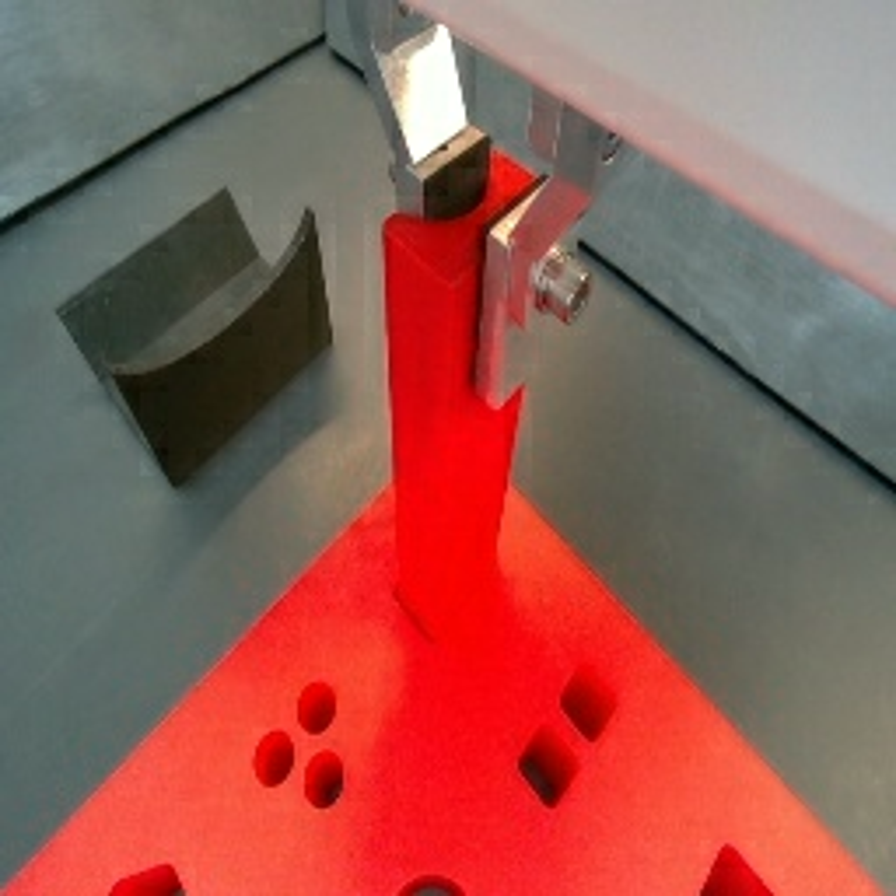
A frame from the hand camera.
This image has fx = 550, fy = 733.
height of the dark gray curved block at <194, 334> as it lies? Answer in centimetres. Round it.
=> 7 centimeters
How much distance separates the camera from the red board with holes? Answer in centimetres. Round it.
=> 21 centimeters
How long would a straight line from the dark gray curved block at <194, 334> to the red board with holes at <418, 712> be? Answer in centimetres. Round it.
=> 24 centimeters
